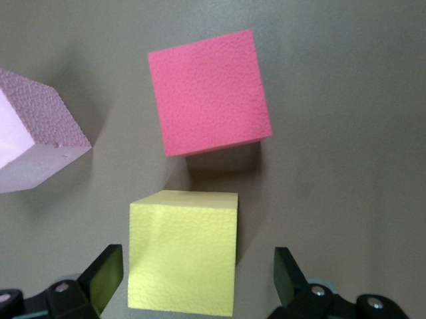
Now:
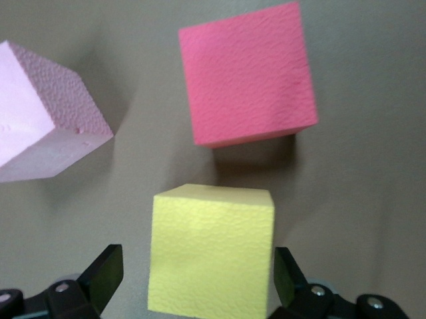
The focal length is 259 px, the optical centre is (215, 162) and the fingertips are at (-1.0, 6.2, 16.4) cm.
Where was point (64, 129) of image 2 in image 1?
[44, 144]
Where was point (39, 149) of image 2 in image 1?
[19, 164]
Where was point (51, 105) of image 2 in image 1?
[30, 122]
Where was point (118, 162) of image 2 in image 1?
[97, 172]
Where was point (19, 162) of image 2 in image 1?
[0, 177]
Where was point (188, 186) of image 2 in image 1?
[162, 192]
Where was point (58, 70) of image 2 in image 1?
[35, 86]
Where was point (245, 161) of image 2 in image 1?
[216, 167]
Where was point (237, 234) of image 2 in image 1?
[206, 235]
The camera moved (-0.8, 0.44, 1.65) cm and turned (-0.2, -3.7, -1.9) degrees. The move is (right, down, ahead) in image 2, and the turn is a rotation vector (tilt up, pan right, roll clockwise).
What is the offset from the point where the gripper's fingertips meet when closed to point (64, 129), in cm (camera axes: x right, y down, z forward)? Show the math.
In image 1: (44, 144)
Lens distortion: small
Without the rotation = (44, 144) rotated by (0.2, 3.7, 1.9) degrees = (68, 139)
Shift in y = 139 - 129 = 10 px
Pixels from centre = 139 - 162 = -23 px
Depth = (focal length × move down - pixels from centre × move ahead) / shift = (259 × 0.44 - (-23) × 1.65) / 10 = (113.96 - (-37.95)) / 10 = 151.91 / 10 = 15.2 cm
Right of the camera = (x - centre x) × depth / focal length = (64 - 215) × 15.2 / 259 = -8.9 cm
Down from the camera = (y - centre y) × depth / focal length = (129 - 162) × 15.2 / 259 = -1.9 cm
Offset = (right, down, depth) - fingertips = (-8.9, -1.9, 15.2) - (-1.0, 6.2, 16.4) = (-7.9, -8.1, -1.2) cm
Between the fingers? no
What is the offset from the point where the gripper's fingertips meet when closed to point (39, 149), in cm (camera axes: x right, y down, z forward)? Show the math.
In image 1: (19, 164)
Lens distortion: small
Without the rotation = (19, 164) rotated by (0.2, 3.7, 1.9) degrees = (44, 157)
Shift in y = 157 - 149 = 8 px, too small to triangulate
Estimated depth ≈ 15.3 cm
Right of the camera = (x - centre x) × depth / focal length = (39 - 215) × 15.3 / 259 = -10.4 cm
Down from the camera = (y - centre y) × depth / focal length = (149 - 162) × 15.3 / 259 = -0.8 cm
Offset = (right, down, depth) - fingertips = (-10.4, -0.8, 15.3) - (-1.0, 6.2, 16.4) = (-9.4, -7.0, -1.1) cm
Between the fingers? no
